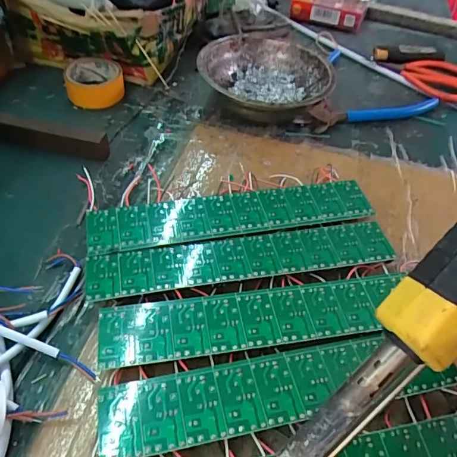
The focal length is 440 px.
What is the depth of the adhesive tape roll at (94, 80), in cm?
42.2
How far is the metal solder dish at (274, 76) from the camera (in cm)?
41.7
